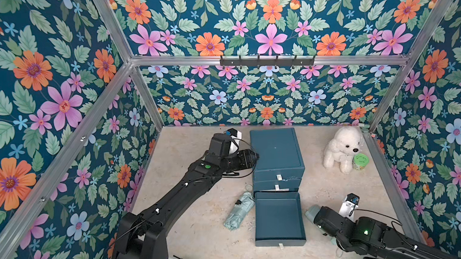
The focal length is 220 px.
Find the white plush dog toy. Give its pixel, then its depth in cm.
(348, 141), 92.5 cm
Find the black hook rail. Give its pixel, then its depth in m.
(277, 62), 0.936 m
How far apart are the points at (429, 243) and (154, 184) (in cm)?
117.8
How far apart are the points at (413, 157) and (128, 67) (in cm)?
128.3
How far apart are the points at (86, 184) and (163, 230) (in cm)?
50.8
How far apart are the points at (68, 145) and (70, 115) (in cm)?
10.3
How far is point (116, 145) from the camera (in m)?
0.900
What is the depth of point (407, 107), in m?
0.987
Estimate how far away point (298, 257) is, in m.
0.813
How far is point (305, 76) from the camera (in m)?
1.031
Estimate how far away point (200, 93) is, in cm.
109.4
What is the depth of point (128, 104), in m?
0.979
